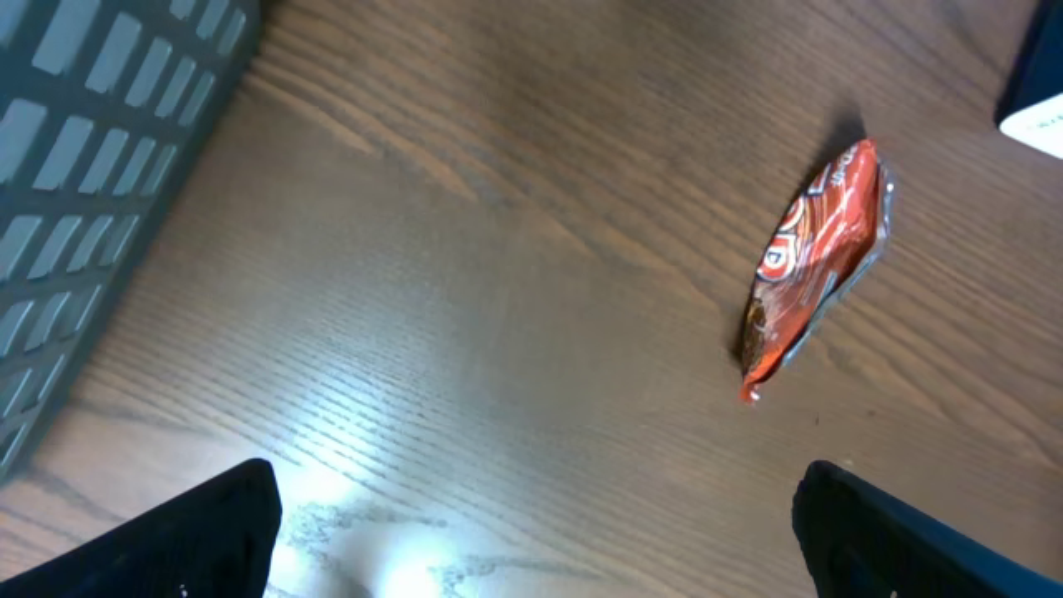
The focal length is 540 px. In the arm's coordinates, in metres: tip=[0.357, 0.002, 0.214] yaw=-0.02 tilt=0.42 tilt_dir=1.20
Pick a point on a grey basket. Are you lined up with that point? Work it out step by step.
Grey basket: at (120, 67)
Going straight down, the gripper lands at: (475, 332)
Error right in the picture ~ -0.125 m
Error up in the picture ~ 0.105 m
Picture right, in the arm's axes = (cos(yaw), sin(yaw)) = (cos(-0.02), sin(-0.02)) = (1.000, -0.020)
Picture up, in the arm's axes = (-sin(yaw), cos(yaw)) = (0.020, 1.000)
Move = error right * picture right + error up * picture up = -0.125 * (1.000, -0.020) + 0.105 * (0.020, 1.000) = (-0.123, 0.107) m
Goal = tip + move = (0.357, 0.002) + (-0.123, 0.107) = (0.234, 0.109) m
Length of the move = sqrt((-0.123)**2 + 0.107**2) = 0.163 m
Lined up (within 0.02 m)? 0.163 >= 0.02, so no
